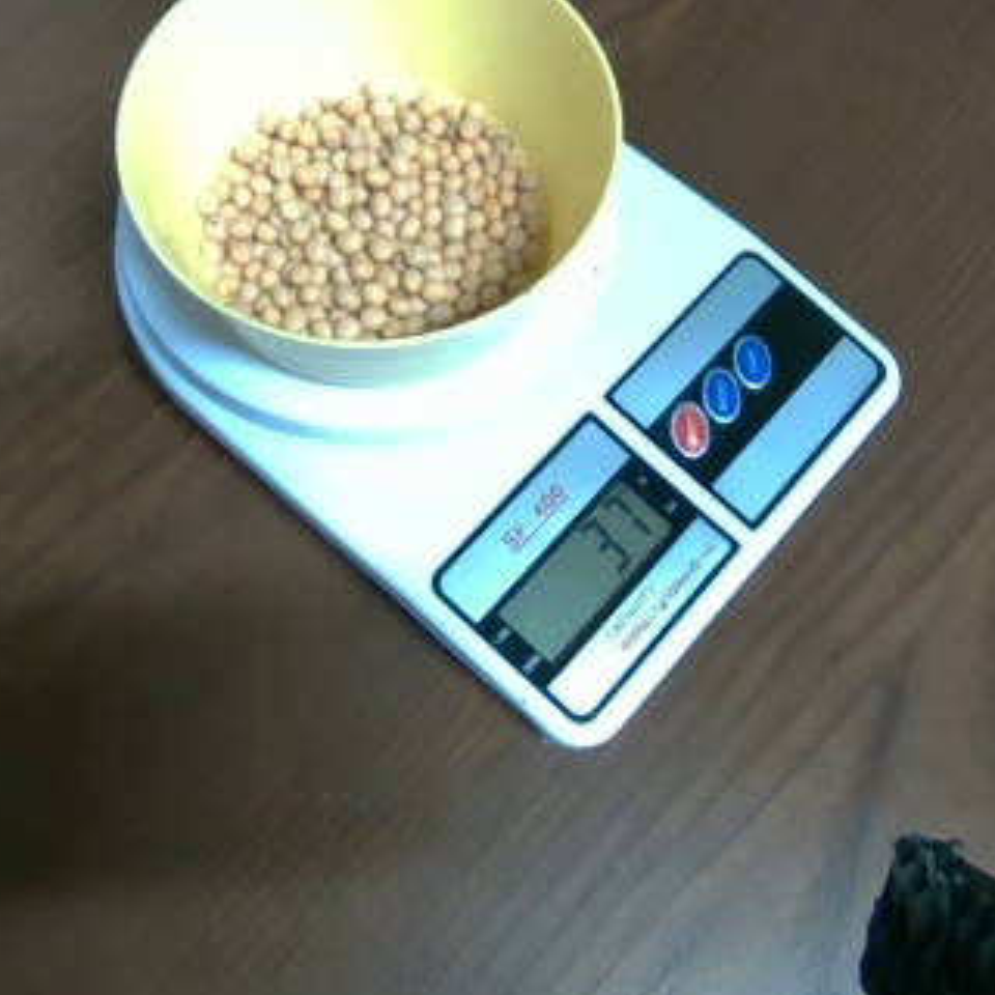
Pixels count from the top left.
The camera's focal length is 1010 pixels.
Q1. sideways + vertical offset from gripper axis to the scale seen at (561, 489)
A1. right by 42 millimeters, then down by 31 millimeters

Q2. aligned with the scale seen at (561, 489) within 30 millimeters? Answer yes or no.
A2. no

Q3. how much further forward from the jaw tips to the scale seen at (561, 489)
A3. around 181 millimeters

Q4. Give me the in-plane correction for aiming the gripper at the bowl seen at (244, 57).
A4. left by 42 millimeters, then up by 74 millimeters

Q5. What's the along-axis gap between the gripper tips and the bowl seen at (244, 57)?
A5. around 225 millimeters

